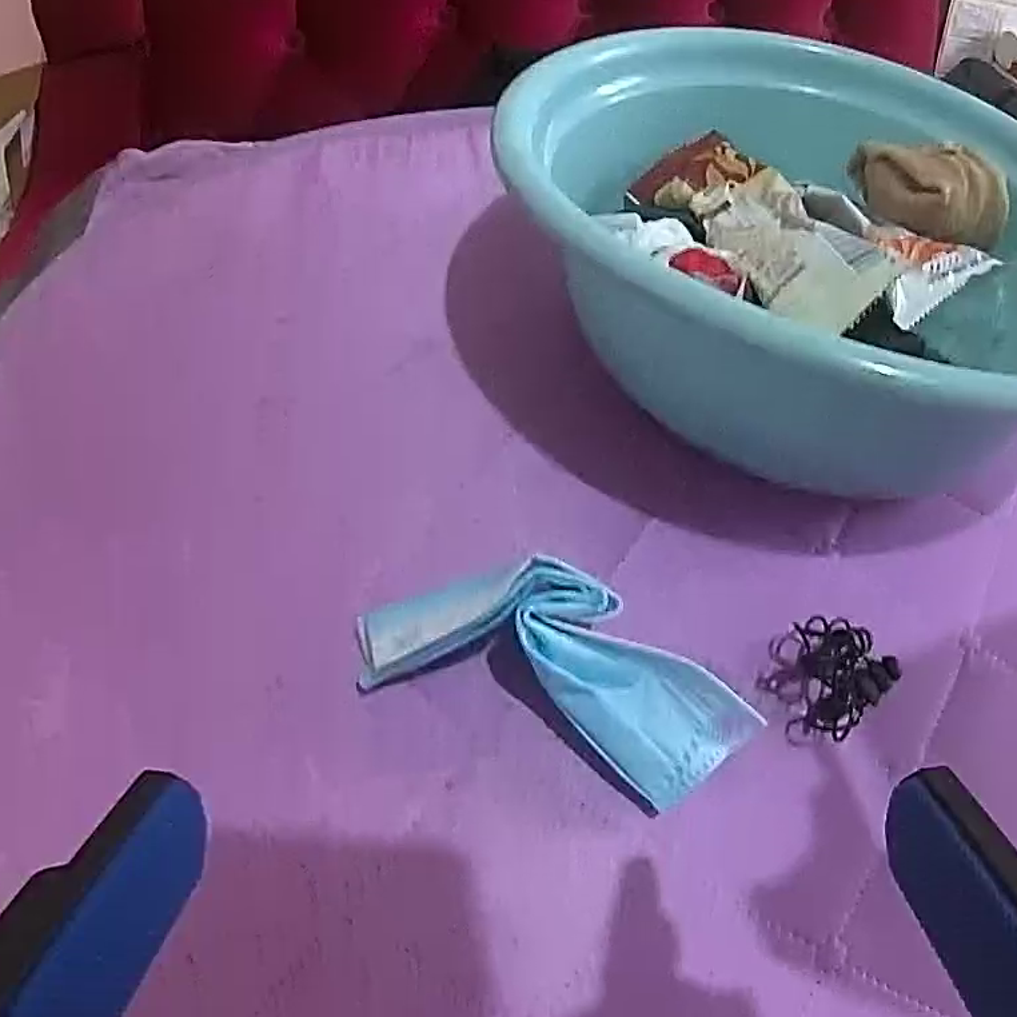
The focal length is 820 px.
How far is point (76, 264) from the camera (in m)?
0.343
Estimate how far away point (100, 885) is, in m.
0.078
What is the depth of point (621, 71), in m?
0.323
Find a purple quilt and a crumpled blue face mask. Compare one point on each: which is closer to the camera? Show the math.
Purple quilt: at (315, 367), depth ≈ 31.0 cm
Crumpled blue face mask: at (555, 667), depth ≈ 20.8 cm
Depths: 20.8 < 31.0
Closer: crumpled blue face mask
